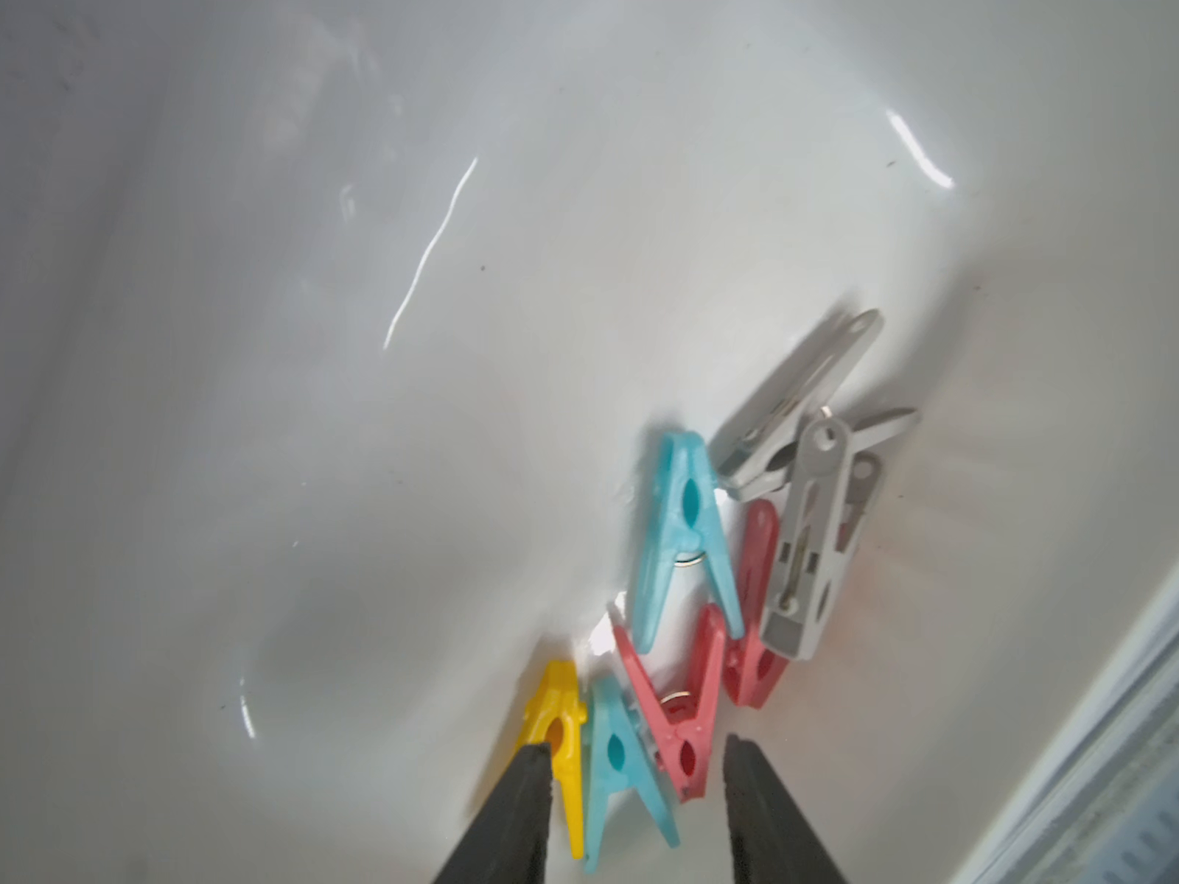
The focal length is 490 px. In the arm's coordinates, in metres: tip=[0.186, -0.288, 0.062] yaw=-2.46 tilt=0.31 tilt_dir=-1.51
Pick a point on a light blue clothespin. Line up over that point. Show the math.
Light blue clothespin: at (686, 529)
Where the gripper would land: (569, 612)
Gap right in the image ≈ 0.031 m
Gap up in the image ≈ 0.025 m
Image right, in the arm's axes = (cos(yaw), sin(yaw)) = (cos(-2.46), sin(-2.46)) = (-0.777, -0.630)
Image up, in the arm's axes = (-sin(yaw), cos(yaw)) = (0.630, -0.777)
Move = gap right × image right + gap up × image up = 0.031 × (-0.777, -0.630) + 0.025 × (0.630, -0.777) = (-0.008, -0.039) m
Goal = tip + move = (0.186, -0.288) + (-0.008, -0.039) = (0.178, -0.327) m
Length of the move = √((-0.008)² + (-0.039)²) = 0.040 m
Lined up before the move (within 0.02 m)? 0.040 ≥ 0.02, so no
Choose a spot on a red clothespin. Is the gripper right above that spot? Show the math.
Red clothespin: at (755, 667)
Where the gripper would land: (569, 612)
Gap right in the image ≈ 0.053 m
Gap up in the image ≈ -0.017 m
Image right, in the arm's axes = (cos(yaw), sin(yaw)) = (cos(-2.46), sin(-2.46)) = (-0.777, -0.630)
Image up, in the arm's axes = (-sin(yaw), cos(yaw)) = (0.630, -0.777)
Move = gap right × image right + gap up × image up = 0.053 × (-0.777, -0.630) + (-0.017) × (0.630, -0.777) = (-0.052, -0.020) m
Goal = tip + move = (0.186, -0.288) + (-0.052, -0.020) = (0.134, -0.308) m
Length of the move = √((-0.052)² + (-0.020)²) = 0.056 m
Lined up (within 0.02 m)? 0.056 ≥ 0.02, so no
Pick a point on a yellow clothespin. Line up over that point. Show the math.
Yellow clothespin: at (553, 716)
Where the gripper would land: (569, 612)
Gap right in the image ≈ -0.007 m
Gap up in the image ≈ -0.024 m
Image right, in the arm's axes = (cos(yaw), sin(yaw)) = (cos(-2.46), sin(-2.46)) = (-0.777, -0.630)
Image up, in the arm's axes = (-sin(yaw), cos(yaw)) = (0.630, -0.777)
Move = gap right × image right + gap up × image up = -0.007 × (-0.777, -0.630) + (-0.024) × (0.630, -0.777) = (-0.010, 0.023) m
Goal = tip + move = (0.186, -0.288) + (-0.010, 0.023) = (0.176, -0.265) m
Length of the move = √((-0.010)² + 0.023²) = 0.025 m
Lined up before the move (within 0.02 m)? 0.025 ≥ 0.02, so no
